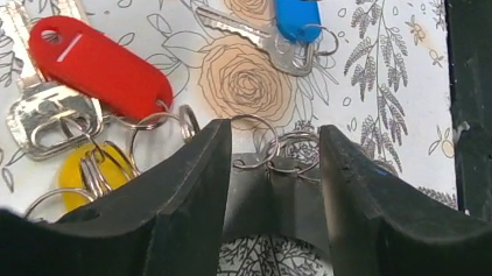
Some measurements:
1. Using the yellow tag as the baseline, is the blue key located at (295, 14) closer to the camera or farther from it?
Farther
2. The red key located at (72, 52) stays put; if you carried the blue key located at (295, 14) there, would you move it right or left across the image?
Left
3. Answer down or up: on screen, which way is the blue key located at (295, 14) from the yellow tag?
Up
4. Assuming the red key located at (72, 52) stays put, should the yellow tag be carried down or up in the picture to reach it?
Up
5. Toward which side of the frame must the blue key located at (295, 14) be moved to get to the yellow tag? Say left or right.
Left
